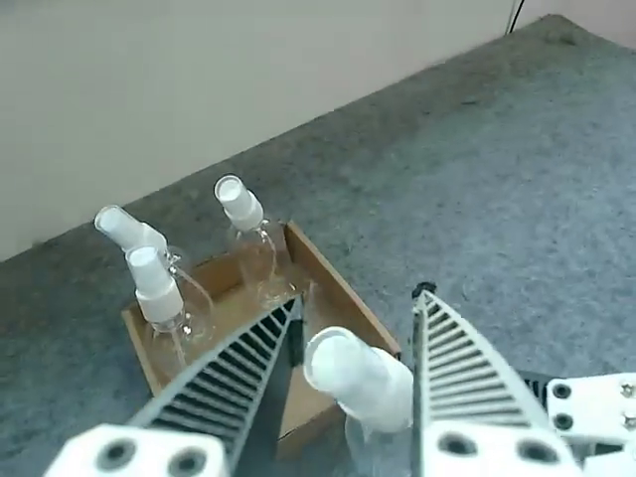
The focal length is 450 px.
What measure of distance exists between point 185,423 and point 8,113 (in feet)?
1.32

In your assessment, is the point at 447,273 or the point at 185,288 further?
the point at 447,273

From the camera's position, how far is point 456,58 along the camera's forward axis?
0.62 m

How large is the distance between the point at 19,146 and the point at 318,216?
277 mm

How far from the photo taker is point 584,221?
40.9 centimetres

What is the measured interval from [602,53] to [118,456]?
0.71m

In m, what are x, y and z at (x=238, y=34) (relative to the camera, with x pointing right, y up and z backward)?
(-0.077, 0.200, -0.443)

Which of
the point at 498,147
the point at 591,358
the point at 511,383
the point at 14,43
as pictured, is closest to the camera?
the point at 511,383

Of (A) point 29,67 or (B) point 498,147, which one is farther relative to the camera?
(B) point 498,147

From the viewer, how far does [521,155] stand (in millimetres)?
476

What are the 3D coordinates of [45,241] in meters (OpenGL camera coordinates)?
(-0.281, -0.005, -0.464)

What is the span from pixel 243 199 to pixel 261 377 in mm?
187

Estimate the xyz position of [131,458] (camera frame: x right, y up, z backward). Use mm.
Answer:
(-30, -36, -73)

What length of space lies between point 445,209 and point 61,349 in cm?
36.5

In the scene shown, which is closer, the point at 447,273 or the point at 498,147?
the point at 447,273

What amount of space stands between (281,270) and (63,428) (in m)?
0.20

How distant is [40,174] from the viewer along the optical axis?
42.4cm

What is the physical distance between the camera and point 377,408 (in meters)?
0.14

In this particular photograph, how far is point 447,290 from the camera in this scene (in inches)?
14.76

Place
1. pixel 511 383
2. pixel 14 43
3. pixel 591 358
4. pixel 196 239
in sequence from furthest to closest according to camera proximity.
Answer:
pixel 196 239, pixel 14 43, pixel 591 358, pixel 511 383

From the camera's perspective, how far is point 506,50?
2.024 ft

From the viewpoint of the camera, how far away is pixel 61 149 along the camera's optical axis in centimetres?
42.1

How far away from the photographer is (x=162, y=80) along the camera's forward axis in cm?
43.2
